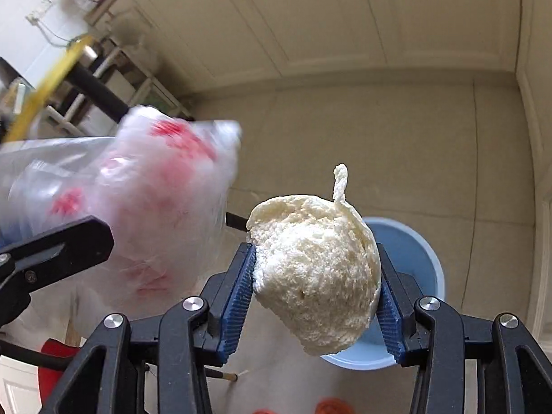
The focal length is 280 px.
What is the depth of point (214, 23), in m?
0.808
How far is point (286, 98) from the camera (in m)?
1.034
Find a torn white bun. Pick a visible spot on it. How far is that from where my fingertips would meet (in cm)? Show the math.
Where the fingertips would meet: pixel (310, 257), depth ≈ 12.9 cm
Torn white bun: pixel (316, 260), depth ≈ 9.5 cm
Ahead = object depth - fingertip depth = 9.5 - 12.9 = -3.4 cm
Right of the fingertips ≈ 0.2 cm
Down from the fingertips ≈ -0.9 cm
Distance = sqrt(ahead^2 + right^2 + down^2) = sqrt((-3.4)^2 + 0.2^2 + (-0.9)^2) = 3.5 cm
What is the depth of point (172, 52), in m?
0.978
